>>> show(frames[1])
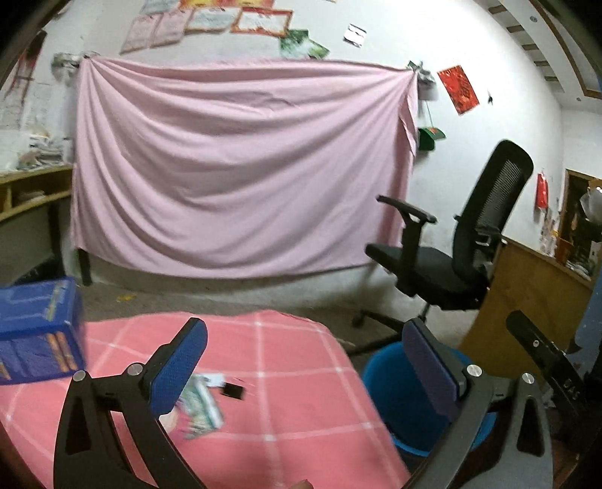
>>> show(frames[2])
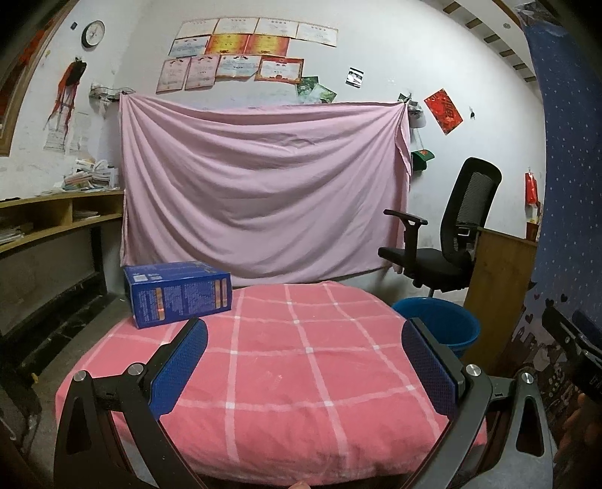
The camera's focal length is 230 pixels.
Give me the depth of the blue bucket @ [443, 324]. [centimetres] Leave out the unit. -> 58
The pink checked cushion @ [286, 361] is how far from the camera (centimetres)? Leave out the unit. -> 28
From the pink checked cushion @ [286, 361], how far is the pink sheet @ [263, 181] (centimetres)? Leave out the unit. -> 106
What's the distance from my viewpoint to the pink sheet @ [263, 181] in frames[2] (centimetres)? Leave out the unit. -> 118
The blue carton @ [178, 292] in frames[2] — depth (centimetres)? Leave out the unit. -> 33
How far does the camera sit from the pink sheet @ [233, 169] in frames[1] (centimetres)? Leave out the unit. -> 90
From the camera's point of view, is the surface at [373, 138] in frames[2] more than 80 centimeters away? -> Yes
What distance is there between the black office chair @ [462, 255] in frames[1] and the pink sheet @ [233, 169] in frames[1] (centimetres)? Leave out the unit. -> 90
